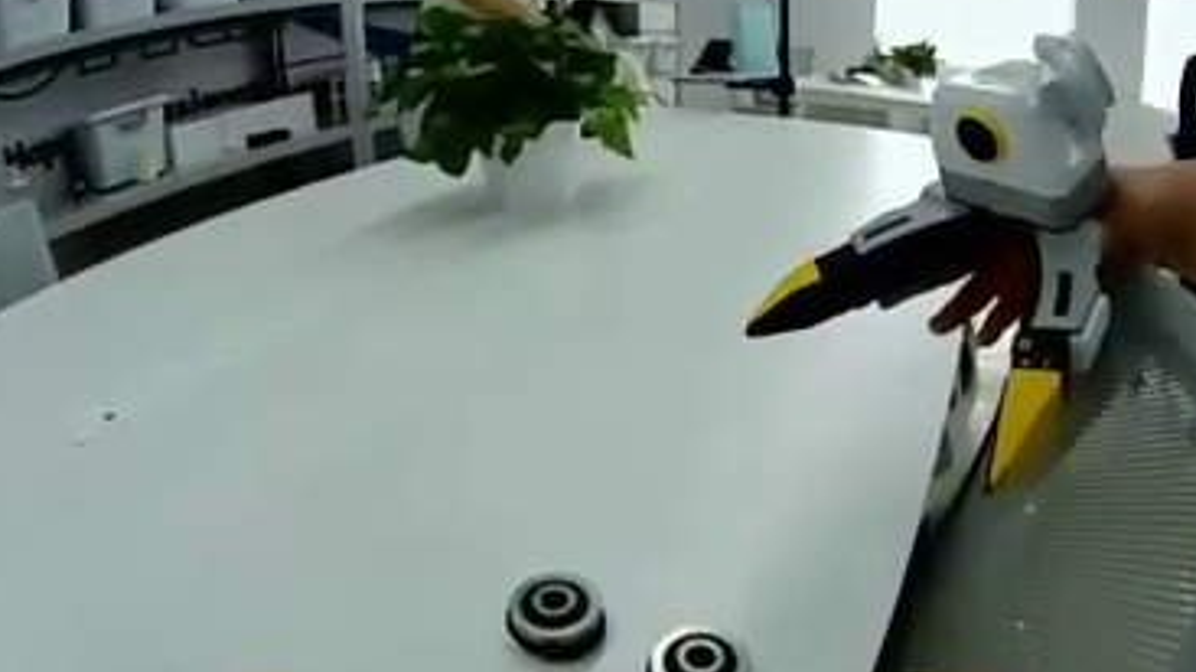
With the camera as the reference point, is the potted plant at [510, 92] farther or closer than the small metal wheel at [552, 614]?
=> farther
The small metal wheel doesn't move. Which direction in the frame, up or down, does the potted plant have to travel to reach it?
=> down
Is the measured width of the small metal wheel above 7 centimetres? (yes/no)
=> no
